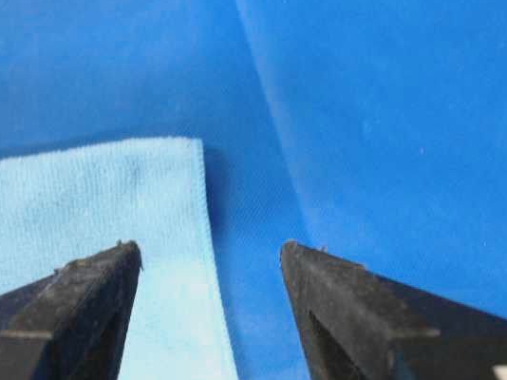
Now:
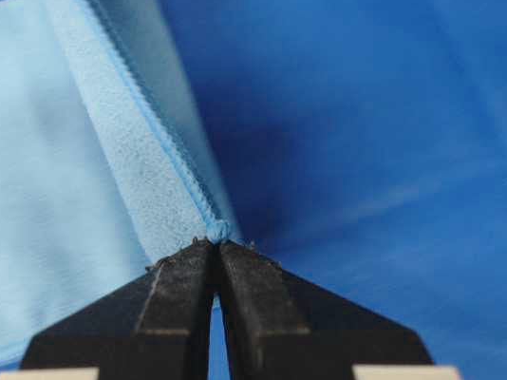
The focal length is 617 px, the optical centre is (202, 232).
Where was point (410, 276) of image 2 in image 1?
out of view
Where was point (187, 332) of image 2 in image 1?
on the gripper
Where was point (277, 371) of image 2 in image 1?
on the gripper
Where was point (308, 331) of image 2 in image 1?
on the gripper
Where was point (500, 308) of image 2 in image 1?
out of view
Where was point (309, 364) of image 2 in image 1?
on the gripper
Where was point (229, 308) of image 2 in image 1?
on the gripper
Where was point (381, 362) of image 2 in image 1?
on the gripper
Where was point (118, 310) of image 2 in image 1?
on the gripper
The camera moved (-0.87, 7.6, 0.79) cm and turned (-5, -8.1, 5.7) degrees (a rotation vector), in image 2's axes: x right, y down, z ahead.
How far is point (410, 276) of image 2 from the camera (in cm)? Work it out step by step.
Same point in image 1: out of view, so can't triangulate
Depth: about 23.4 cm
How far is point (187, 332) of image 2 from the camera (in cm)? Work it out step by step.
Same point in image 1: it moves with the camera, so can't triangulate
Depth: about 8.9 cm
